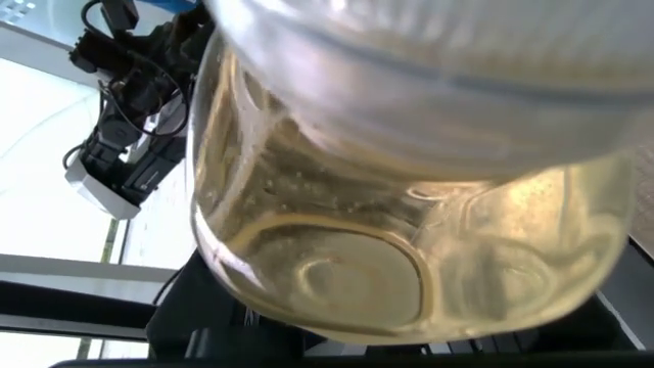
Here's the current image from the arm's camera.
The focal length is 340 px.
> checking depth order, the spot at pixel (172, 124) or the spot at pixel (94, 55) nearer the camera?
The spot at pixel (94, 55).
> is the spot at pixel (159, 52) closer than 80cm to the camera
Yes.
> How far are the spot at pixel (124, 117) and the spot at pixel (162, 119) from each other, in centimeters? No need to be exact.
6cm.
> How far is the spot at pixel (140, 108) from the spot at pixel (94, 55), in centimeters? No need to be exact.
10cm.
> What's the straight distance from the spot at pixel (172, 124) over to the spot at pixel (153, 61), in centimeters? No need to be exact.
11cm.
